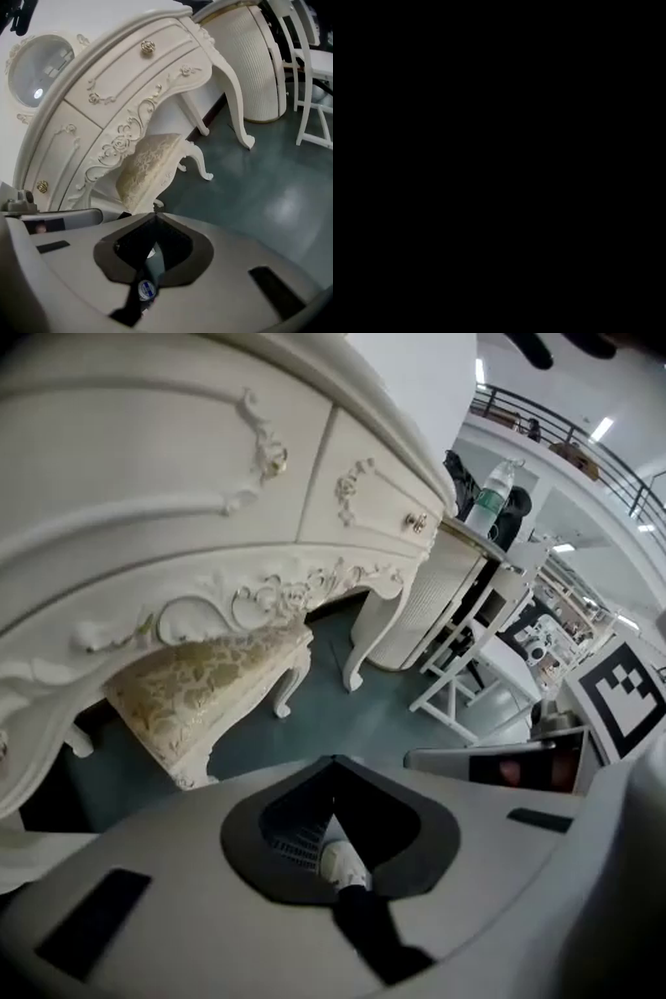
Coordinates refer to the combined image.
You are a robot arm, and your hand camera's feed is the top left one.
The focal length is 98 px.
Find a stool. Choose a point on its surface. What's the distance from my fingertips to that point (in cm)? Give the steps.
Where the fingertips would meet: at (149, 212), depth ~ 10.7 cm
Stool: at (148, 164), depth ~ 35.1 cm
Ahead = object depth - fingertip depth = 35.1 - 10.7 = 24.4 cm
Right of the fingertips ~ -1.8 cm
Down from the fingertips ~ -6.0 cm
Total distance = sqrt(ahead**2 + right**2 + down**2) = sqrt(24.4**2 + (-1.8)**2 + (-6.0)**2) = 25.2 cm
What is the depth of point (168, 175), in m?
0.36
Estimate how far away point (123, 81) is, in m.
0.17
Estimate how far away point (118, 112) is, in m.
0.20
